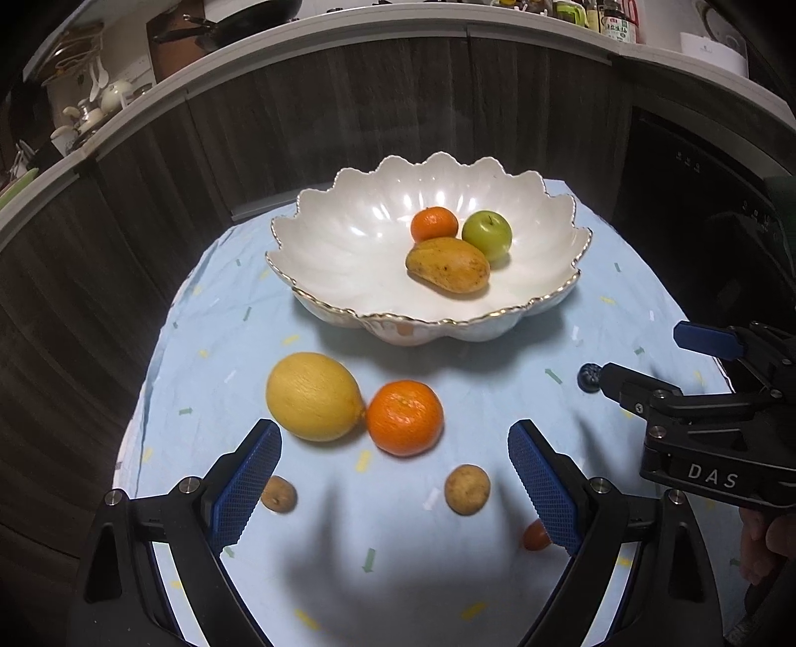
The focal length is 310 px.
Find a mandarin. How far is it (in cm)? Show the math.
Pixel: (434, 223)
Endpoints: (409, 227), (457, 220)
Apparent span = √((457 - 409)² + (227 - 220)²) = 49 px
Real span ≈ 4.6 cm
Depth = focal length × real span / apparent span = 310 × 4.6 / 49 = 29.1 cm
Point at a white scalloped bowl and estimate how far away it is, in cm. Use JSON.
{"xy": [319, 249], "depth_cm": 29.1}
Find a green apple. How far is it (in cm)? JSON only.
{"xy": [486, 235], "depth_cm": 24.9}
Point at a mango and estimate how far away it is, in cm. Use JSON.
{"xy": [448, 264], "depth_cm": 23.6}
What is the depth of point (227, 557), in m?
0.137
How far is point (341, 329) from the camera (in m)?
0.252
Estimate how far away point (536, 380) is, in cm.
20.1
